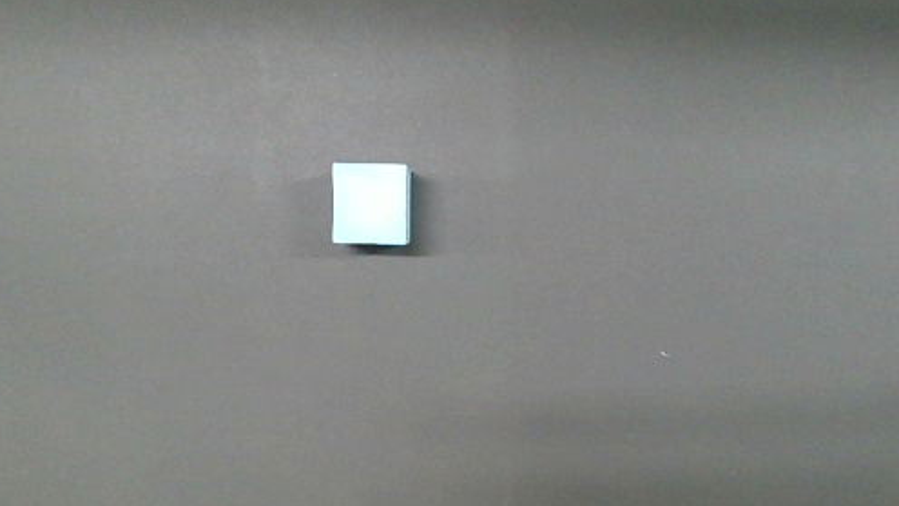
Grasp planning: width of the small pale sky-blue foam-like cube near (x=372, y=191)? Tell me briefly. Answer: The small pale sky-blue foam-like cube near (x=372, y=191): about 2.3 inches.
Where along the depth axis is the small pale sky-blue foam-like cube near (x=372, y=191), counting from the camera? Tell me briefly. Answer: Looks like 21.4 inches.
